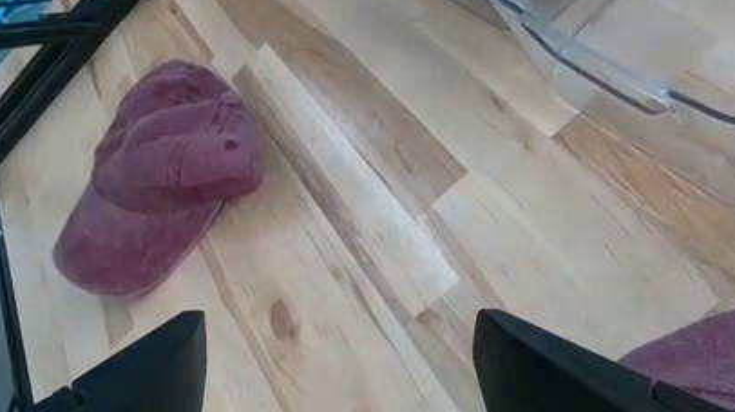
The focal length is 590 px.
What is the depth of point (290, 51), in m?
0.481
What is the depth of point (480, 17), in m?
0.387
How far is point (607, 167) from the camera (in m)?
0.308
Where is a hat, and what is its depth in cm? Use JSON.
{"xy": [178, 152], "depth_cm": 41.8}
